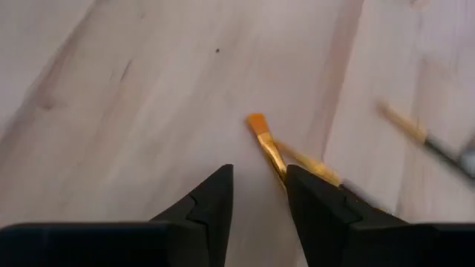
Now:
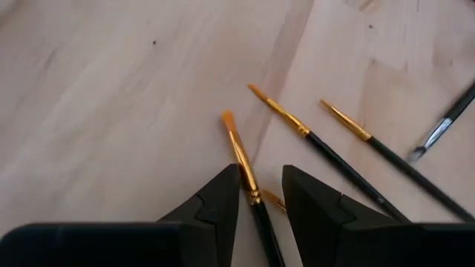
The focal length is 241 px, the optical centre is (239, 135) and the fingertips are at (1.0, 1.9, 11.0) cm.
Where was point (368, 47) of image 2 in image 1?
[419, 46]
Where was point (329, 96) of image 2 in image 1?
[383, 98]
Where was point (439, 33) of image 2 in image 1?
out of view
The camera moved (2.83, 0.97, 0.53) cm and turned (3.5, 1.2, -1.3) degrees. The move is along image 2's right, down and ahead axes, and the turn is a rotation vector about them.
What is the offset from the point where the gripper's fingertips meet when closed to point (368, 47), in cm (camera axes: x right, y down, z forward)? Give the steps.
Match in image 1: (419, 46)
Lens distortion: small
Corrected for the turn = (419, 46) rotated by (-3.5, -1.2, 1.3) degrees = (410, 67)
Disparity in x = 410 - 368 = 42 px
Pixels from centre = 410 - 239 = 171 px
Depth = (focal length * move right - pixels from centre * move ahead) / disparity = (241 * 2.83 - 171 * 0.53) / 42 = (682.03 - 90.63) / 42 = 591.4 / 42 = 14.1 cm
Right of the camera = (x - centre x) * depth / focal length = (368 - 239) * 14.1 / 241 = 7.5 cm
Down from the camera = (y - centre y) * depth / focal length = (47 - 135) * 14.1 / 241 = -5.1 cm
From the fingertips = (right, down, depth) - fingertips = (7.5, -5.1, 14.1) - (1.0, 1.9, 11.0) = (6.5, -7.0, 3.1) cm
If I closed now, would that point be between the fingertips? no
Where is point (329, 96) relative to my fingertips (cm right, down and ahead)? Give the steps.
Match in image 1: (383, 98)
Lens distortion: small
Corrected for the turn = (383, 98) rotated by (-3.5, -1.2, 1.3) degrees = (376, 116)
Disparity in x = 376 - 329 = 47 px
Pixels from centre = 376 - 239 = 137 px
Depth = (focal length * move right - pixels from centre * move ahead) / disparity = (241 * 2.83 - 137 * 0.53) / 47 = (682.03 - 72.61) / 47 = 609.42 / 47 = 13.0 cm
Right of the camera = (x - centre x) * depth / focal length = (329 - 239) * 13.0 / 241 = 4.9 cm
Down from the camera = (y - centre y) * depth / focal length = (96 - 135) * 13.0 / 241 = -2.1 cm
From the fingertips = (right, down, depth) - fingertips = (4.9, -2.1, 13.0) - (1.0, 1.9, 11.0) = (3.9, -4.0, 2.0) cm
If I closed now, would that point be between the fingertips? no
